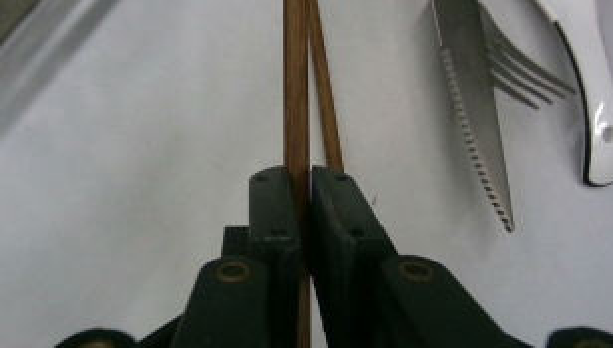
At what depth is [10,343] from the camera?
5.55 inches

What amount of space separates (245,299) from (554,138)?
0.17 metres

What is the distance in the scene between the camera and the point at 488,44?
184 mm

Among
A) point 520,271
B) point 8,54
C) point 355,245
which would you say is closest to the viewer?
point 355,245

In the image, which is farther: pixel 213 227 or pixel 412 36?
pixel 412 36

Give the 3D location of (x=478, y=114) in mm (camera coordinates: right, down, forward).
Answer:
(63, -22, 166)

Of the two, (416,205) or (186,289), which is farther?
(416,205)

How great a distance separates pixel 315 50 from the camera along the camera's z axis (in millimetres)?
177

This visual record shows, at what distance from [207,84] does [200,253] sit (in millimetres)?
66

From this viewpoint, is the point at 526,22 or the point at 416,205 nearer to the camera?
the point at 416,205

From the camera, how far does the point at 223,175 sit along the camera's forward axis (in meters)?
0.16

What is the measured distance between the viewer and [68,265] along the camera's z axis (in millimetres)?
148

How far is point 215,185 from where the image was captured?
0.531 ft

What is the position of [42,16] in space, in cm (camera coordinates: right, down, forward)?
(-10.3, -6.2, 15.8)

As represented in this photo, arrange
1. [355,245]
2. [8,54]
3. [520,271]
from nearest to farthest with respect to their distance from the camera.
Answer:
[355,245] → [8,54] → [520,271]

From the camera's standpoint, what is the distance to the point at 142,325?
15.0cm

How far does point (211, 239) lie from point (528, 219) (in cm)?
12.7

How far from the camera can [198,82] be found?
0.546 feet

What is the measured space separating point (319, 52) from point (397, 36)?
0.03 metres

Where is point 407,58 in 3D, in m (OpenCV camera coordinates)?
(0.041, -0.048, 0.184)

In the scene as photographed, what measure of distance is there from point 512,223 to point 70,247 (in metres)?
0.16

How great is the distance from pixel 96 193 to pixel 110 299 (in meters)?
0.04

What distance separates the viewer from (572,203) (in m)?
0.19
